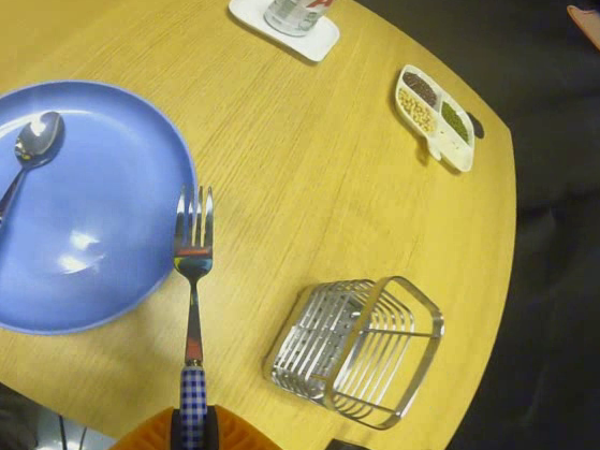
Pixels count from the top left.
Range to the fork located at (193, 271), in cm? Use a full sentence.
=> From the lens, the fork located at (193, 271) is about 17.9 cm away.
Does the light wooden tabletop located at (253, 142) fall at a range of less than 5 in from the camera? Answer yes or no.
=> No
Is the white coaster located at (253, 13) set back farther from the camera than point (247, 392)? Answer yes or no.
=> Yes
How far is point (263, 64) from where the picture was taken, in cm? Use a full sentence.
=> Seen from the camera, point (263, 64) lies at a depth of 35.6 cm.
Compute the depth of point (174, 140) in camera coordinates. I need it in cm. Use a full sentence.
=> In camera coordinates, point (174, 140) has a depth of 24.6 cm.
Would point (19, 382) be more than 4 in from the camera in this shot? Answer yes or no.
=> Yes
